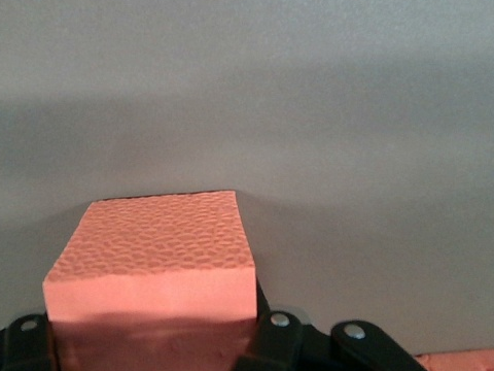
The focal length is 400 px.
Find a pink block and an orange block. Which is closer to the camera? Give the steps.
Pink block: at (149, 290), depth: about 10.6 cm
Orange block: at (481, 364), depth: about 17.8 cm
Compare the depths: 10.6 < 17.8
Closer to the camera: pink block
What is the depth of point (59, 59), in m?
0.155
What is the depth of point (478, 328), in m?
0.181
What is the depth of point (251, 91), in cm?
15.7
